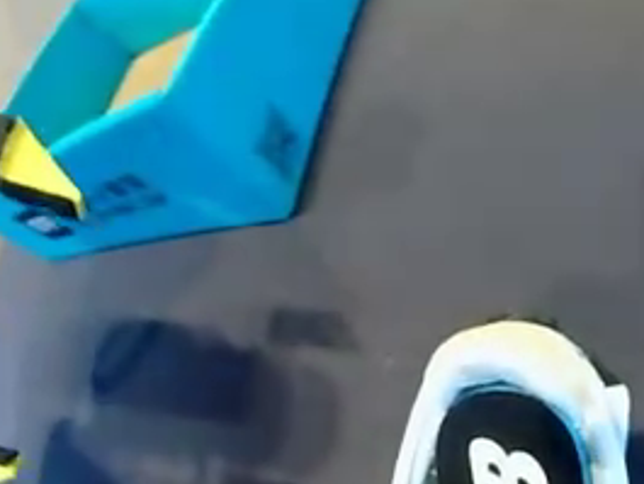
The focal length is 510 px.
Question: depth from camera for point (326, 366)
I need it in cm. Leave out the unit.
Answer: 30.3

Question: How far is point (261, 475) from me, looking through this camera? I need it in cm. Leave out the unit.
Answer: 29.4

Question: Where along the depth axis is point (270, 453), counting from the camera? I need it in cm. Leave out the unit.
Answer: 29.7

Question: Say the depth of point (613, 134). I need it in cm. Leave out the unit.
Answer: 27.7

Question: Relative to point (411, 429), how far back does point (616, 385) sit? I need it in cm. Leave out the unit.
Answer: 3.8

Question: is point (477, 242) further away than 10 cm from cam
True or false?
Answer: true

